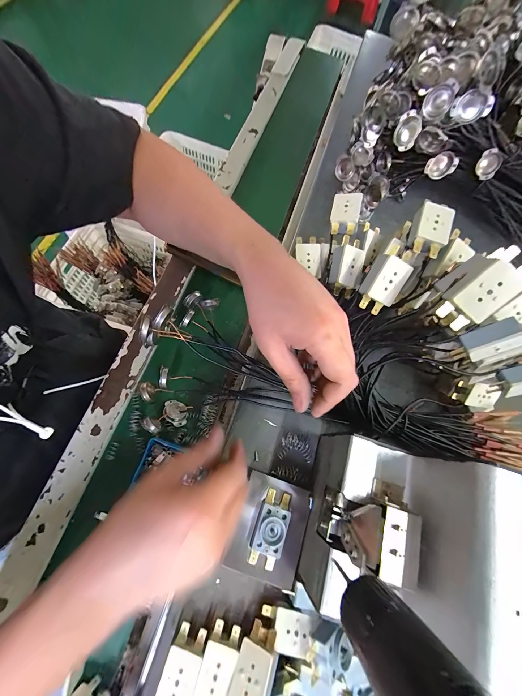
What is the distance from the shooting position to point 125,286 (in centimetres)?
89.0

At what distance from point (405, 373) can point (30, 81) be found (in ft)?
1.426

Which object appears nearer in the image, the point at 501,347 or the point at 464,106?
the point at 501,347

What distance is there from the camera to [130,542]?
16.5 cm

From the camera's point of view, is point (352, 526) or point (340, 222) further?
point (340, 222)

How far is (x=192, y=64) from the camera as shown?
1850mm

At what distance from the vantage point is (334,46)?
835 mm

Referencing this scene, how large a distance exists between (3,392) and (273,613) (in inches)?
12.30

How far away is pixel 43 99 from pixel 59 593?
335 mm

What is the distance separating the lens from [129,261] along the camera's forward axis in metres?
0.868

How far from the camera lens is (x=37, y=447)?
0.277m

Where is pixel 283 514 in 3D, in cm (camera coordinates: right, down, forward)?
(2.0, 15.3, 23.7)

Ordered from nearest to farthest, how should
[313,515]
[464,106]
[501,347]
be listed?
1. [501,347]
2. [313,515]
3. [464,106]

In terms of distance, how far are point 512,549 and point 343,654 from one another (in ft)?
0.535

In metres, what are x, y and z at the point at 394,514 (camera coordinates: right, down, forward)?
(0.094, 0.117, 0.182)

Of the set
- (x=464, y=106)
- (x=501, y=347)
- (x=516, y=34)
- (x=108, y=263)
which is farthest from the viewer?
(x=108, y=263)

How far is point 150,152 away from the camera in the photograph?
0.826ft

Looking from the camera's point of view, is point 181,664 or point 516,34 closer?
point 181,664

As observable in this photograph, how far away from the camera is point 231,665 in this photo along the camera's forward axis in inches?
8.03

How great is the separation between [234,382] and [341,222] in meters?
0.218

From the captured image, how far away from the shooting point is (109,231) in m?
0.867

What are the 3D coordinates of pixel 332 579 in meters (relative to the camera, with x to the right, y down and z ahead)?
(0.051, 0.165, 0.184)

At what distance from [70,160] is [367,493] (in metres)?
0.365
